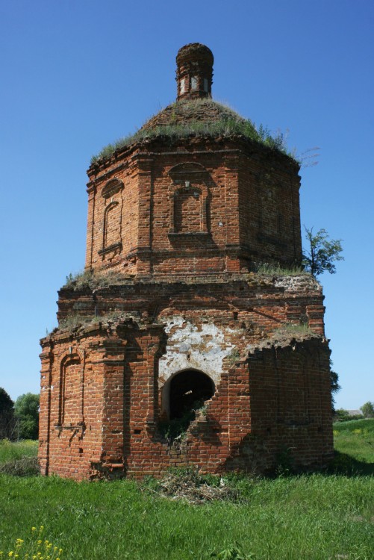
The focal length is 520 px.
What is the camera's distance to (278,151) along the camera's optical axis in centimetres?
1402

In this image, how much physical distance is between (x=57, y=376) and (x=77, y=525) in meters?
5.19

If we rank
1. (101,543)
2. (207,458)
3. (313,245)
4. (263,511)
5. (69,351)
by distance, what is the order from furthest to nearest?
1. (313,245)
2. (69,351)
3. (207,458)
4. (263,511)
5. (101,543)

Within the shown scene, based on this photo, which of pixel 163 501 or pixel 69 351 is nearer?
pixel 163 501

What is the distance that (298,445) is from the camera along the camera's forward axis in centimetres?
1027

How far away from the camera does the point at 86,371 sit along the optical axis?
1039 centimetres

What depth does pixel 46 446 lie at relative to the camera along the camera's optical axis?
11180 mm

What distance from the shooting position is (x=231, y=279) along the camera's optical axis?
453 inches

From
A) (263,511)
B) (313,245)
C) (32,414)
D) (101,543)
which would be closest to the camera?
(101,543)

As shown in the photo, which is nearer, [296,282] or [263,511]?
[263,511]

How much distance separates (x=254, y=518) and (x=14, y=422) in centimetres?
3202

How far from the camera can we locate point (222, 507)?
755 centimetres

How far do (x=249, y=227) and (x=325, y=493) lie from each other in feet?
21.5

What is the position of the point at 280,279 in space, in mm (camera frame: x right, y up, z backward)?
(2106, 8, -11703)

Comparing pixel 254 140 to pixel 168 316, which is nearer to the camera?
pixel 168 316

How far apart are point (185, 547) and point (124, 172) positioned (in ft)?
32.7

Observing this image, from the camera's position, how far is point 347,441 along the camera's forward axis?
23.4m

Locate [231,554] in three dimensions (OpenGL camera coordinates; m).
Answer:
(0.44, -2.74, -5.18)

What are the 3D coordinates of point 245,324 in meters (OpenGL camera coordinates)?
(1.26, -0.96, -11.21)

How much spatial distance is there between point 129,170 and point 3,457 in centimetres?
782

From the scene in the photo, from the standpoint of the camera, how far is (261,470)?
9.52 metres

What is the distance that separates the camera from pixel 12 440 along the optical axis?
32.2 m

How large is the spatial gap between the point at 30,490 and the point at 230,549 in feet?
16.0
